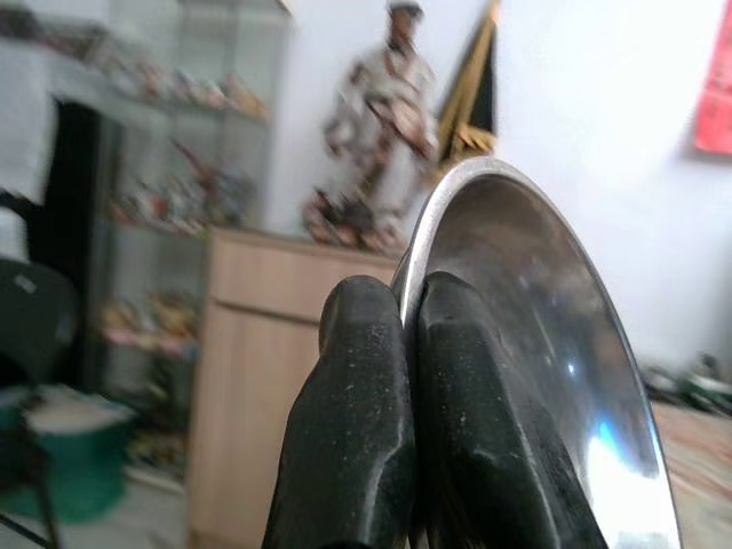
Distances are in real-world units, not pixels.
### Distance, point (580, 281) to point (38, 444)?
104.7 cm.

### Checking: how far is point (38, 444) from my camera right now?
88.2 cm.

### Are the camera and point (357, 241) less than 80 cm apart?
No.

